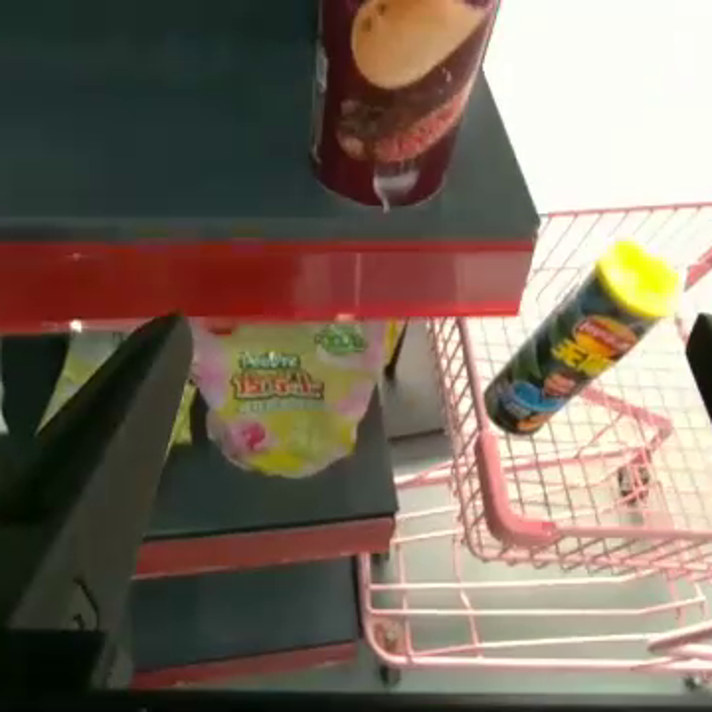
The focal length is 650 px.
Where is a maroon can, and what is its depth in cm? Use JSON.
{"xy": [394, 89], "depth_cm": 24.2}
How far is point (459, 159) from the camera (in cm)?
31.8
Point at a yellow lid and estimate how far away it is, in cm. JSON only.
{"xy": [639, 279], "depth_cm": 46.6}
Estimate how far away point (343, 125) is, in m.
0.26
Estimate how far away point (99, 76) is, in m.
0.32
